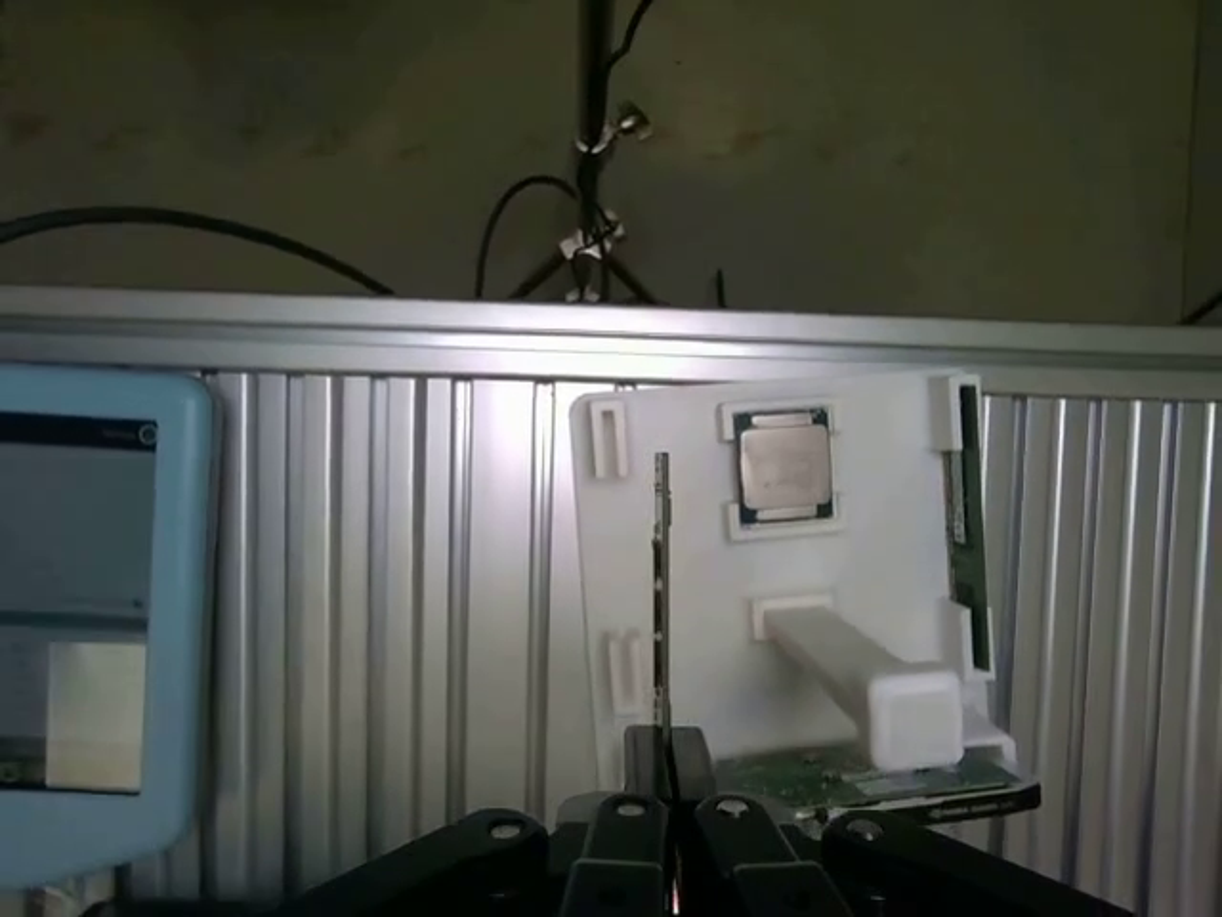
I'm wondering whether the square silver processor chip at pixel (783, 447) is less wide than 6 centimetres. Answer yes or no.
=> yes
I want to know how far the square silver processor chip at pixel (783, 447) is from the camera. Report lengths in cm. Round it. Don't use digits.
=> thirty-five centimetres
